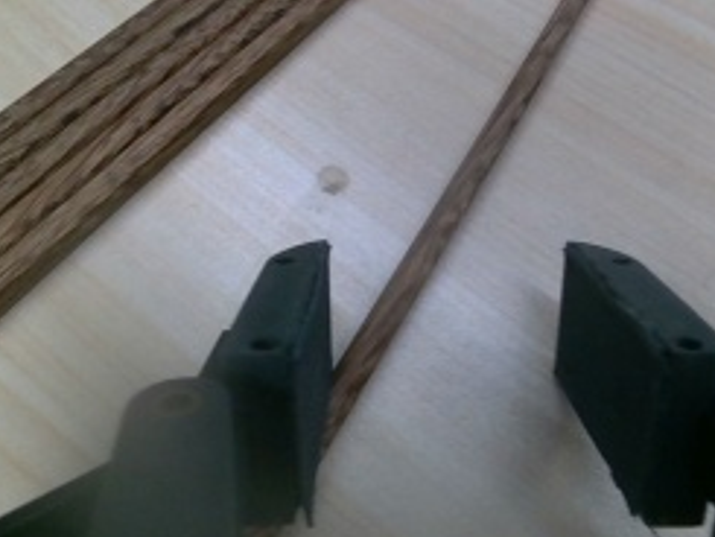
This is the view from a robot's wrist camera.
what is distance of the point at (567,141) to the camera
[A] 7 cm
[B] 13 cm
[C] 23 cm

[B]

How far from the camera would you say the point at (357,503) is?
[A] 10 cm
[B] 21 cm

[A]

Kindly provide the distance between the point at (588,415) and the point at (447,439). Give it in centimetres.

3 cm

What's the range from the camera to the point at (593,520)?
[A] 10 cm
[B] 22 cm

[A]

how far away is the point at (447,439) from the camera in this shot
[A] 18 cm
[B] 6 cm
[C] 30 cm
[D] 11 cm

[D]

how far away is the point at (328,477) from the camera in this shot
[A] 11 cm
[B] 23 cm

[A]

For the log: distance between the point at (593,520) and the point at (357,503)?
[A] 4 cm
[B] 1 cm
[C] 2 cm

[A]

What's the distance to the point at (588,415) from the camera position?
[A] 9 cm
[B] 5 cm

[A]

